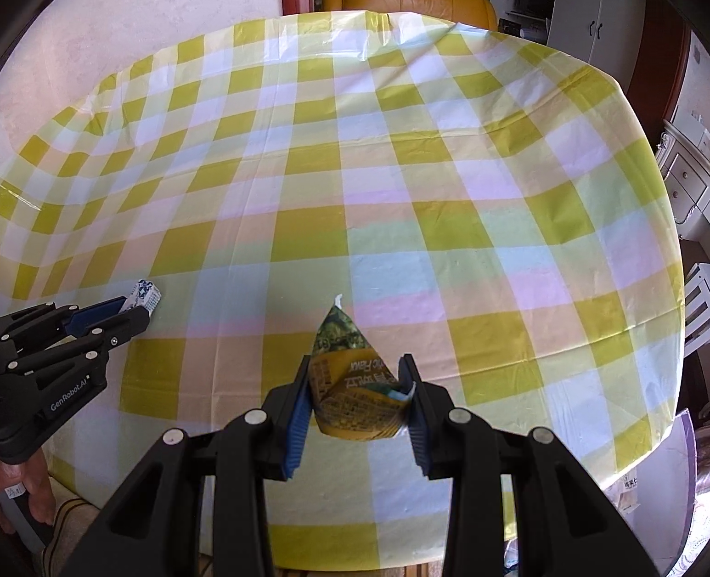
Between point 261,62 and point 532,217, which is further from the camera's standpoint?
point 261,62

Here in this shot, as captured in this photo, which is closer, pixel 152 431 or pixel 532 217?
pixel 152 431

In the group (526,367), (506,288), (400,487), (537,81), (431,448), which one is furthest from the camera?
(537,81)

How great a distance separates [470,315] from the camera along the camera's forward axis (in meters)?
0.170

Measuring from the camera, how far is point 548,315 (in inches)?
6.56

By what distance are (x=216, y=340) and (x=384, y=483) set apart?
5.08 inches

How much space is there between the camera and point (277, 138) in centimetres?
29.6

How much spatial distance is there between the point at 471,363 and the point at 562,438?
0.269 ft

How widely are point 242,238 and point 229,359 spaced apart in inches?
3.90

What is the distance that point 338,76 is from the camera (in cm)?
34.1

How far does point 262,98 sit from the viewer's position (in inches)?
13.12

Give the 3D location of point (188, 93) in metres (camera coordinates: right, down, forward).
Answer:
(-0.279, -0.326, 0.328)

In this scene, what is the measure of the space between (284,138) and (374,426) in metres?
0.318

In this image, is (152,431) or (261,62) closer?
(152,431)

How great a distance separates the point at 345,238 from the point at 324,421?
141mm

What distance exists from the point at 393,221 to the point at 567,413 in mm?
189

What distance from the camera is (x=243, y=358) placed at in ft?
0.511

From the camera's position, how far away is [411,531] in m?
0.101

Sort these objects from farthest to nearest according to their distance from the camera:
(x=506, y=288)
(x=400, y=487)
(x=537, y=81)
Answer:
1. (x=537, y=81)
2. (x=506, y=288)
3. (x=400, y=487)

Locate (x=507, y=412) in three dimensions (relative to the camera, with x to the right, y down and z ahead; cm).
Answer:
(8.7, 7.1, 13.4)

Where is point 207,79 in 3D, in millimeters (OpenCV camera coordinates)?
(-247, -351, 329)

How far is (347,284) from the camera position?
184mm

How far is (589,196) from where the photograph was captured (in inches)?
7.17
